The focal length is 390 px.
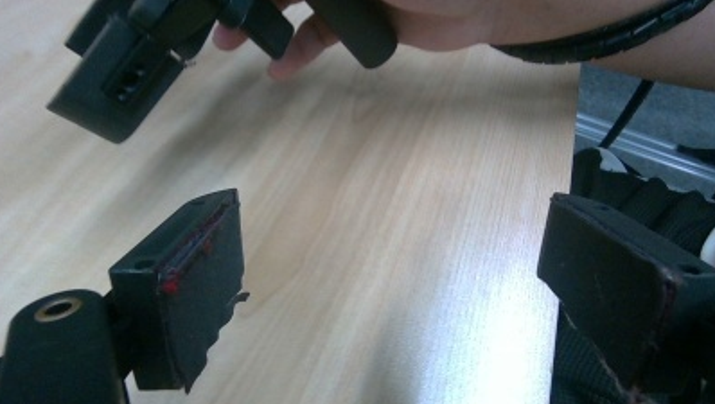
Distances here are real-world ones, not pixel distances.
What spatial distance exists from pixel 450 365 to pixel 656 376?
9.6cm

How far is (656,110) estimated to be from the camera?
106.2cm

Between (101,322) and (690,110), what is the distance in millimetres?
1424

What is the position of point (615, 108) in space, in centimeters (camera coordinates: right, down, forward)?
(70.1, -25.4, 105.4)

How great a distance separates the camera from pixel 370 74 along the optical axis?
265mm

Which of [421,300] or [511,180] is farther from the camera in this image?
[511,180]

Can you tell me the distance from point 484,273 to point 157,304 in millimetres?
150

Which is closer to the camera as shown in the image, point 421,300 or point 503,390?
point 503,390

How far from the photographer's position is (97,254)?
0.577 ft

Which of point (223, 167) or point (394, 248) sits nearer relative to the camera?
point (394, 248)

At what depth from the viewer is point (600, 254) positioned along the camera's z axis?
0.259 ft

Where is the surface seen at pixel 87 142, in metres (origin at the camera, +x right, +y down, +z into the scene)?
(-0.150, -0.033, 0.214)

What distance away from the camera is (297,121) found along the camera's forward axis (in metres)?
0.23

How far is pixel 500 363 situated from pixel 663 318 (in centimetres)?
10.4

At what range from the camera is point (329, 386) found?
14.9cm

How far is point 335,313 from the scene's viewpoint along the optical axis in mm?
167

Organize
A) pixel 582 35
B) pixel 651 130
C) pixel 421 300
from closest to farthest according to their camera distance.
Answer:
pixel 421 300 → pixel 582 35 → pixel 651 130

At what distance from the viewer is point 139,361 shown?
0.225ft

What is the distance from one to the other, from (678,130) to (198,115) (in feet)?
4.05

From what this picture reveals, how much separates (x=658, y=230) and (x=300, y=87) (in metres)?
0.25

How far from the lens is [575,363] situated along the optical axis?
21.6cm

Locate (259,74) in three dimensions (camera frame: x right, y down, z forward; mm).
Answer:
(-65, -85, 258)

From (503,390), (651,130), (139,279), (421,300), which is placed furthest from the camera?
(651,130)
